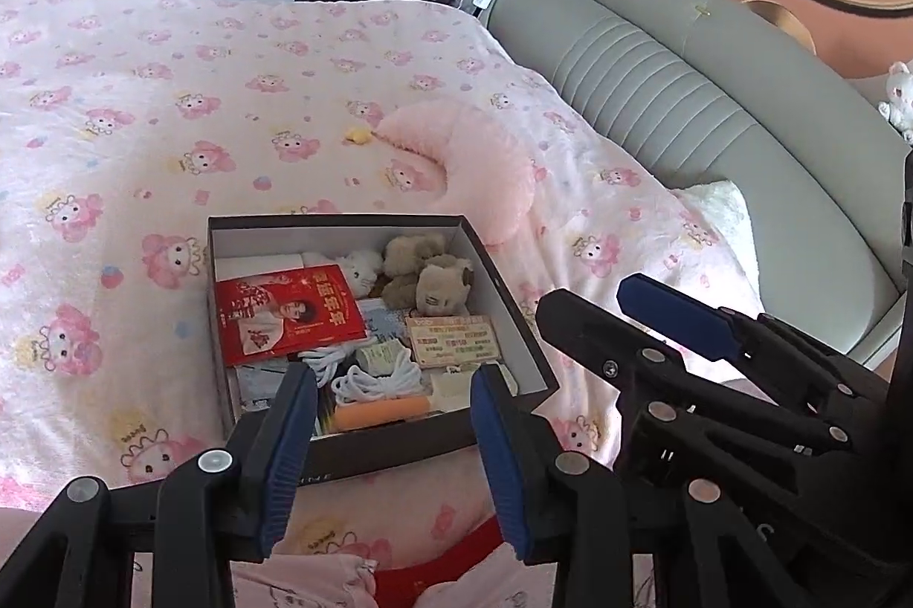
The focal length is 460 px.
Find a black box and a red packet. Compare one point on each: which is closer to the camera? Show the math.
Black box: pixel (364, 450), depth ≈ 35.7 cm
Red packet: pixel (282, 313), depth ≈ 42.4 cm
Compare the depths: 35.7 < 42.4
Answer: black box
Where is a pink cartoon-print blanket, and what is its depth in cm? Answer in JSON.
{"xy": [67, 131], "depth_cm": 56.2}
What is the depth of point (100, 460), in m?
0.314
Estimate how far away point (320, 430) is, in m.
0.368
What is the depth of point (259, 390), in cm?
37.7
